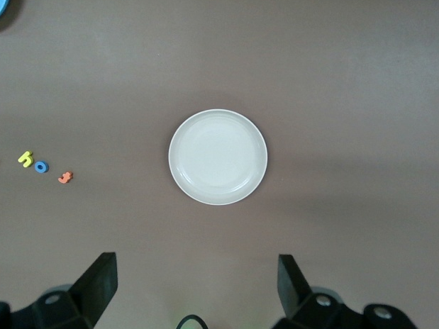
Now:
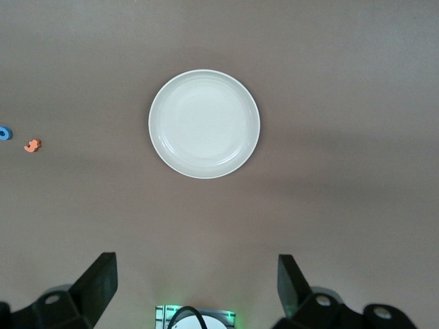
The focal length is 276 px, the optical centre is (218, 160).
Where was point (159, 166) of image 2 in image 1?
[177, 194]
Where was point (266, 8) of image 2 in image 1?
[269, 57]
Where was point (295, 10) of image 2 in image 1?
[294, 58]
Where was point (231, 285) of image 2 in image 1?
[245, 307]
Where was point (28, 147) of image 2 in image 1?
[62, 178]
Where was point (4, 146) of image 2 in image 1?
[41, 178]
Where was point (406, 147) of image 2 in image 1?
[402, 173]
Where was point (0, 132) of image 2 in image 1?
[38, 166]
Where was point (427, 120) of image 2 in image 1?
[419, 148]
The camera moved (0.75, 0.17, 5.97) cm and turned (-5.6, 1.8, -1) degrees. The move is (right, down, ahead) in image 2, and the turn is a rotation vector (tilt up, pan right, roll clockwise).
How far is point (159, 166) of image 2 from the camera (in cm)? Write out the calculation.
Match in image 1: (177, 194)
Lens distortion: small
Without the rotation = (177, 194) rotated by (5.6, -1.8, 1) degrees = (168, 166)
Parallax in x = 168 − 159 = 9 px, too small to triangulate
Depth by eye ≈ 54.2 cm
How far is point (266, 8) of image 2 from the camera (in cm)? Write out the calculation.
Match in image 1: (269, 57)
Lens distortion: small
Without the rotation = (269, 57) rotated by (5.6, -1.8, 1) degrees = (264, 27)
Parallax in y = 27 − 8 = 19 px
Pixels from centre = 27 − 160 = -133 px
Depth = (focal length × move down − pixels from centre × move ahead) / parallax = (276 × 0.17 − (-133) × 5.97) / 19 = (46.92 − (-794.01)) / 19 = 840.93 / 19 = 44.3 cm
